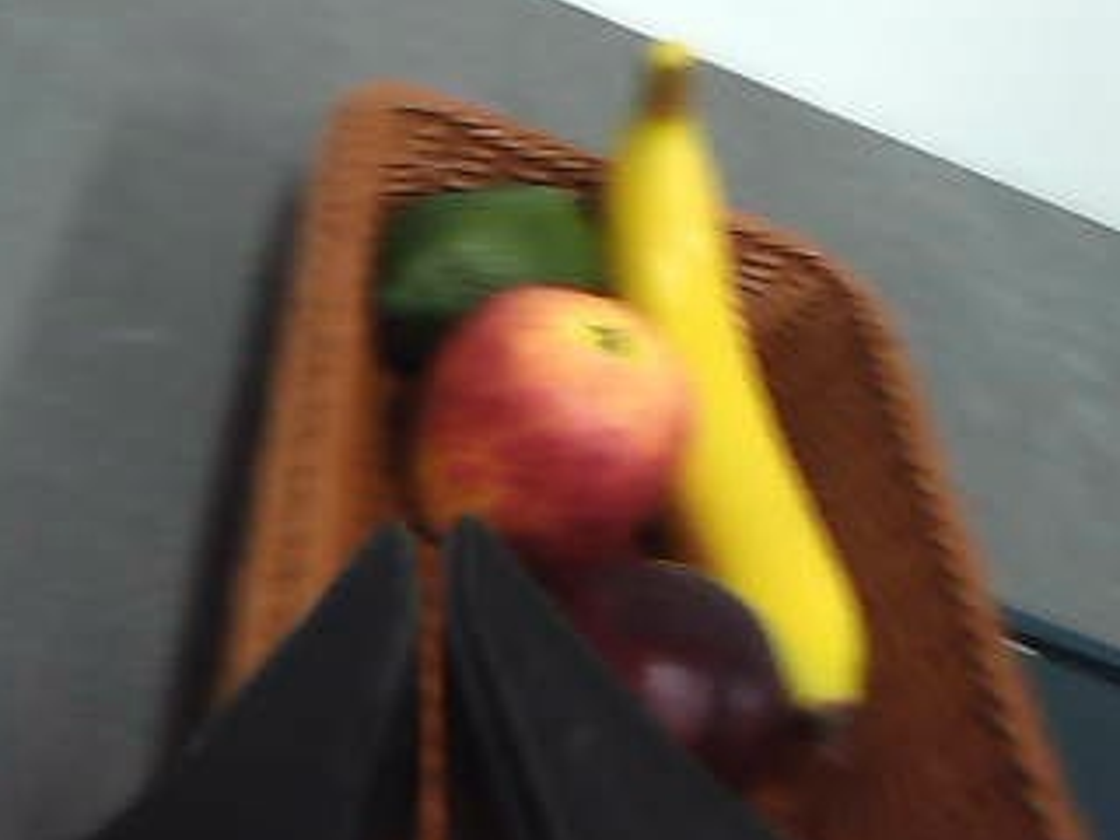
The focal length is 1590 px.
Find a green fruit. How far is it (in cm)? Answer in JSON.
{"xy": [488, 253], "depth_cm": 44.3}
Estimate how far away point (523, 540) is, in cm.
39.3
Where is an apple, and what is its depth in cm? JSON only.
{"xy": [554, 414], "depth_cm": 38.0}
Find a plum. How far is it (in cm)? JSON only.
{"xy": [687, 659], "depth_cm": 33.2}
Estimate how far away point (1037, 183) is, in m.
0.841
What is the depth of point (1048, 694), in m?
0.492
